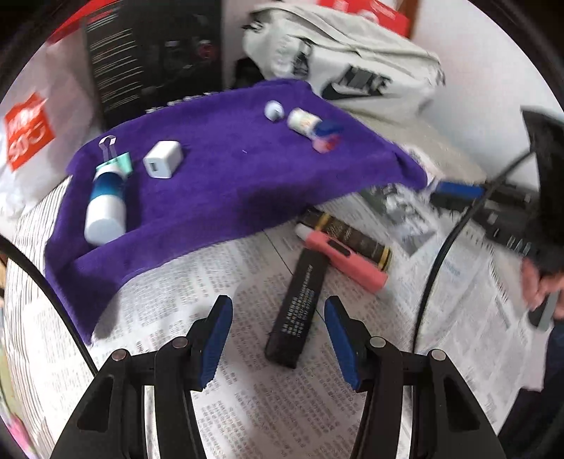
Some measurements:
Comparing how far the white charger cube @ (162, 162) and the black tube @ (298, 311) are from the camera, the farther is the white charger cube.
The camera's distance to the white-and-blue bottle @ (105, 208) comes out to 12.3 cm.
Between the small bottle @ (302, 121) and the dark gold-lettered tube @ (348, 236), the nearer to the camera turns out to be the dark gold-lettered tube.
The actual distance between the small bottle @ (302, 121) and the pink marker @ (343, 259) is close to 16.9 cm.
